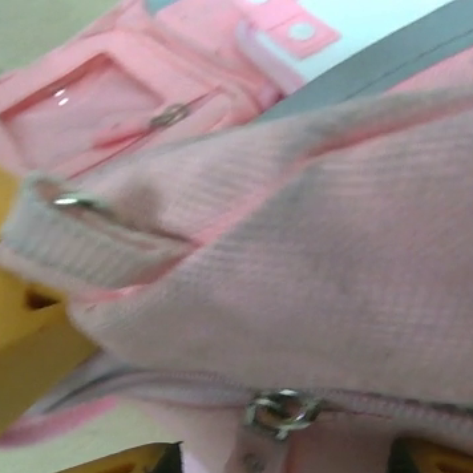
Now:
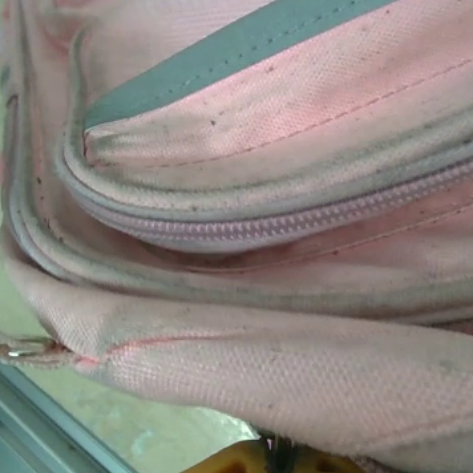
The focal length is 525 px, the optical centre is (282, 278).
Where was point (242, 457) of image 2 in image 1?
on the gripper
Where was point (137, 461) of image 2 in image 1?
out of view
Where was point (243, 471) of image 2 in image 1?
on the gripper
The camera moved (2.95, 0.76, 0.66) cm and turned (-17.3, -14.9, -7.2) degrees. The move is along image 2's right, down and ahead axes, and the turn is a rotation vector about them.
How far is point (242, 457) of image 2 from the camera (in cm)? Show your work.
In image 1: it moves with the camera, so can't triangulate
Depth ≈ 8.3 cm
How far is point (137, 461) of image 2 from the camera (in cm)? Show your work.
In image 1: out of view, so can't triangulate
Depth ≈ 29.0 cm
